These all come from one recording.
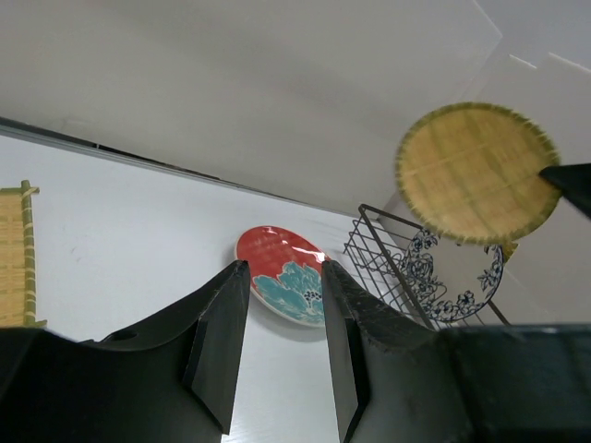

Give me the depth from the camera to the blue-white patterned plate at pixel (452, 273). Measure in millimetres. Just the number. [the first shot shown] 690
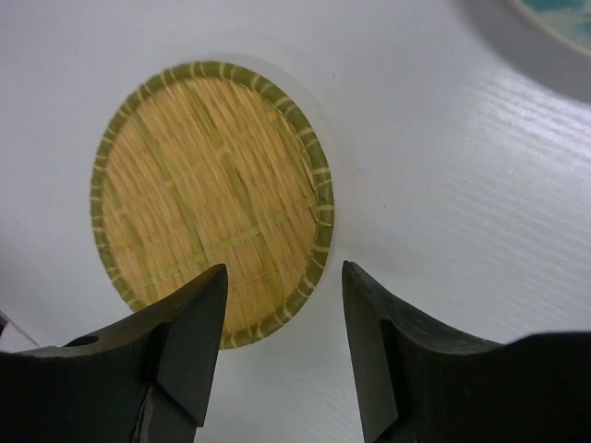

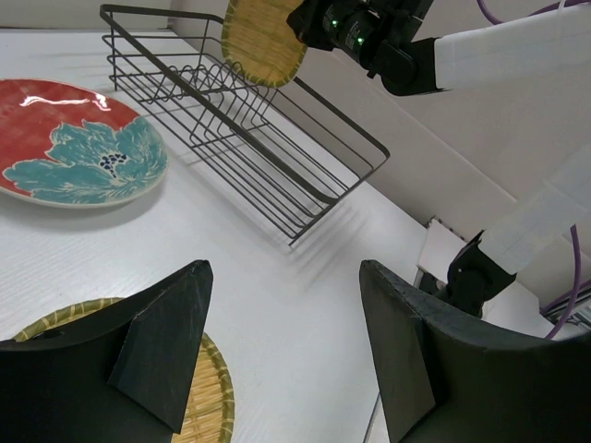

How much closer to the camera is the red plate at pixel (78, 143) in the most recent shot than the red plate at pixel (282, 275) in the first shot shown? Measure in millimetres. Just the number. 163
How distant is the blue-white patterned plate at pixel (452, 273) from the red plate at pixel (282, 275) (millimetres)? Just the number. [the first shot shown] 339
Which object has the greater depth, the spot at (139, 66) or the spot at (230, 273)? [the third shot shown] spot at (139, 66)
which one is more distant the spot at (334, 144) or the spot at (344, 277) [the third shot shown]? spot at (334, 144)
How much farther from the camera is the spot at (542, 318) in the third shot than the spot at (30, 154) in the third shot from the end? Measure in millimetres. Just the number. 170
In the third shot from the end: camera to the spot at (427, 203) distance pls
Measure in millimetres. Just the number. 405
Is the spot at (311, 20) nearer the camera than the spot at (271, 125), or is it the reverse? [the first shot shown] spot at (311, 20)
